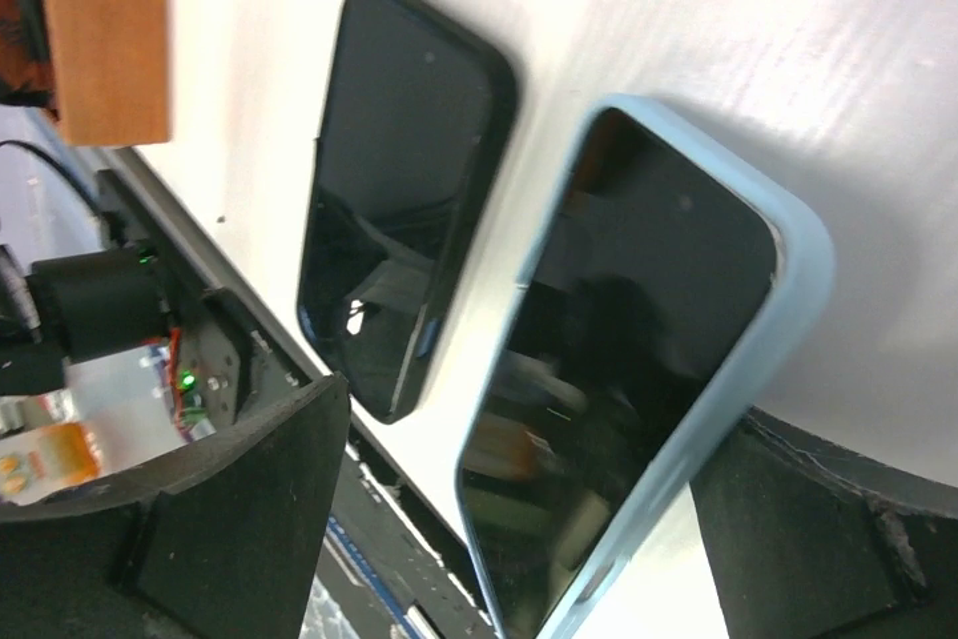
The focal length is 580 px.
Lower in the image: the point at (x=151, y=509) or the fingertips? the point at (x=151, y=509)
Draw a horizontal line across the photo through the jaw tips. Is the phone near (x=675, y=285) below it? no
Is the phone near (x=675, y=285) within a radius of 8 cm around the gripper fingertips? yes
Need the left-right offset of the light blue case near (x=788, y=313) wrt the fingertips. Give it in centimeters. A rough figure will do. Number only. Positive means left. -5
